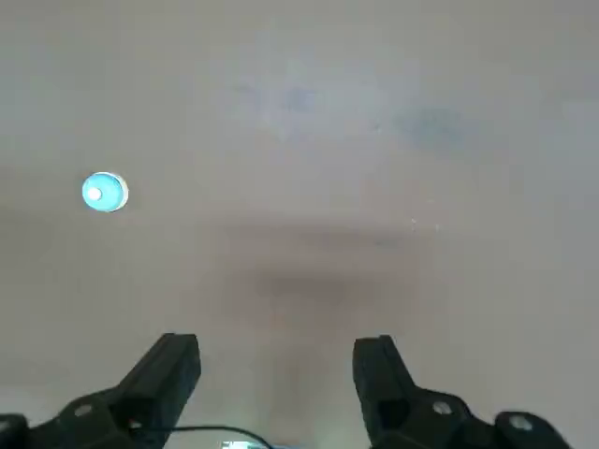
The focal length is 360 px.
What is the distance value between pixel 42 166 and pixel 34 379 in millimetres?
391

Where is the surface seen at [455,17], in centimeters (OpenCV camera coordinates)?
(22.1, -30.5, 51.7)

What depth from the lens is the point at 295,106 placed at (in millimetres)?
547

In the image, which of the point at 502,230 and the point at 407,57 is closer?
the point at 407,57

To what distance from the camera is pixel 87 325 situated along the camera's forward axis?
2.068ft

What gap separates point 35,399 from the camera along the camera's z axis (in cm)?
66.3

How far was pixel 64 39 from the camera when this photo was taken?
0.535 metres

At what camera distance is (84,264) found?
1.991ft

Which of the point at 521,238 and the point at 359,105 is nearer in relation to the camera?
the point at 359,105

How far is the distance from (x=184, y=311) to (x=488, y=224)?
52.4 cm

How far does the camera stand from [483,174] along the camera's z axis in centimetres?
56.3

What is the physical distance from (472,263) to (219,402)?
1.669 ft

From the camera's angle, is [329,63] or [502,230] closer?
[329,63]

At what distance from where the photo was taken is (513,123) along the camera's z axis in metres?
0.546

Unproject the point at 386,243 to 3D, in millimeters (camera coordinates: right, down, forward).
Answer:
(136, 25, 589)

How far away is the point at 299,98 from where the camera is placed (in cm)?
54.5

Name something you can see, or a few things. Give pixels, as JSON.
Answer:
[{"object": "thin black cable", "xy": [220, 428]}]

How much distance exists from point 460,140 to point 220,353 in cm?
53.2
